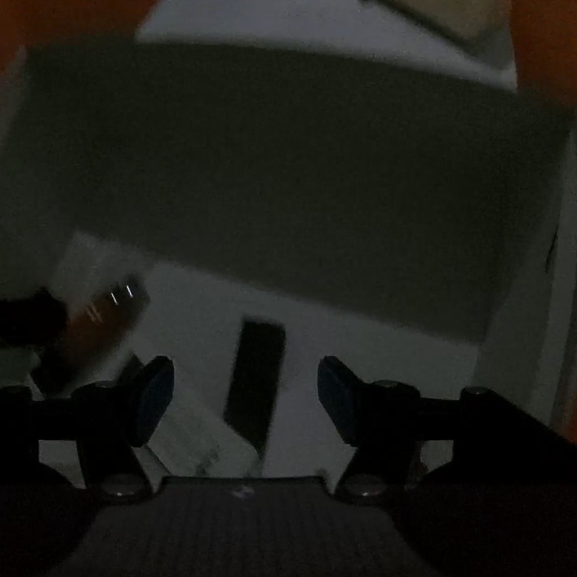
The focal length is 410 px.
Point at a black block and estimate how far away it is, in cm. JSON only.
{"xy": [256, 383], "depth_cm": 26.8}
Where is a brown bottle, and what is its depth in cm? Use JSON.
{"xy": [92, 322], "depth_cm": 29.8}
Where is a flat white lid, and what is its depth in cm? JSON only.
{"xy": [275, 5], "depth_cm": 33.8}
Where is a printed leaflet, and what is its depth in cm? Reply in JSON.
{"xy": [192, 438], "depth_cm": 26.2}
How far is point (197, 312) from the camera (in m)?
0.292
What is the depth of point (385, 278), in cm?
27.0
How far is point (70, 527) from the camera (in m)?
0.044
